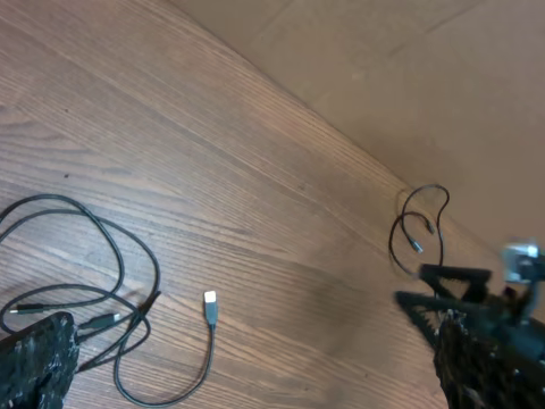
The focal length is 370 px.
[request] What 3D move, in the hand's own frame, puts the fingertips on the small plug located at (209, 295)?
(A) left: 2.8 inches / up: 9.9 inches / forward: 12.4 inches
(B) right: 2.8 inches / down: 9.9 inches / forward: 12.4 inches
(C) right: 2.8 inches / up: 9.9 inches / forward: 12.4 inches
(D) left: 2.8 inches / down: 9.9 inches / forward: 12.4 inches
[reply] (D) left: 2.8 inches / down: 9.9 inches / forward: 12.4 inches
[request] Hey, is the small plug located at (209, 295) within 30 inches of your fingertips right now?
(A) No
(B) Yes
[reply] (B) Yes
